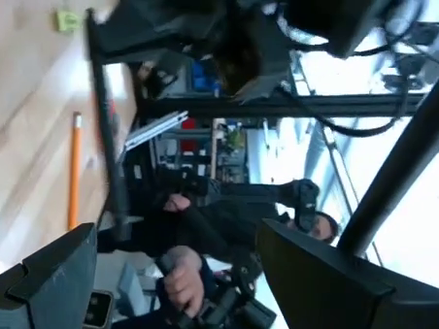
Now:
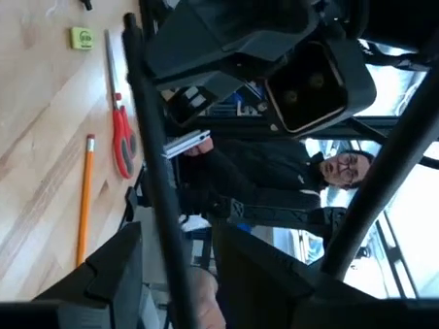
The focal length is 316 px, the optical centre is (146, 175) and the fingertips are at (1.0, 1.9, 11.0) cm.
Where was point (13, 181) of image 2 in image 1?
[12, 150]
